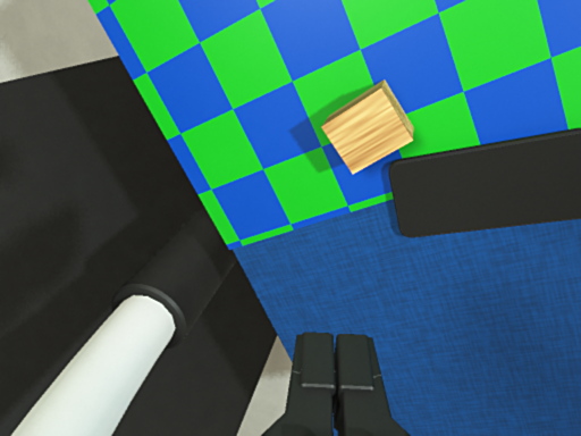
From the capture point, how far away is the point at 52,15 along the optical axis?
1055 mm

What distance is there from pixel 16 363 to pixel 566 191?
0.628m

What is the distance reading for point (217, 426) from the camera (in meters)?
0.863

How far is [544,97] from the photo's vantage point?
0.996 ft

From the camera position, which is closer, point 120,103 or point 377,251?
point 377,251

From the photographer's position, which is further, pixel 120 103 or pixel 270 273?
pixel 120 103

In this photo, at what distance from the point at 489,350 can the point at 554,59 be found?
0.841ft

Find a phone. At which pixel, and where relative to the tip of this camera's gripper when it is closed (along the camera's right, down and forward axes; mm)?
(489, 185), offset (138, -64, 204)

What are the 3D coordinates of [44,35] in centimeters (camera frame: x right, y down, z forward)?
(-60.5, -44.8, 108.5)

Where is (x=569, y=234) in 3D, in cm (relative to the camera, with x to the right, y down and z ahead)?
(21.7, 1.3, 34.2)

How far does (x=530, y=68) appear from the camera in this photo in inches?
11.73

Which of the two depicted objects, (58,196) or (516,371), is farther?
(58,196)

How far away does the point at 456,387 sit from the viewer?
0.439 metres

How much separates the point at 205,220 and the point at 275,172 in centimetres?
23.1

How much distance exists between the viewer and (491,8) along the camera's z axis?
11.34 inches

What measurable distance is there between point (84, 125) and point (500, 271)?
0.689 meters

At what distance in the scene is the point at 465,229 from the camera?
35.3 cm

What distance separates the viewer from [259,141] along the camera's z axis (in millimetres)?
372

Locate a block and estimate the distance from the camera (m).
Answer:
[369, 127], 0.309 m
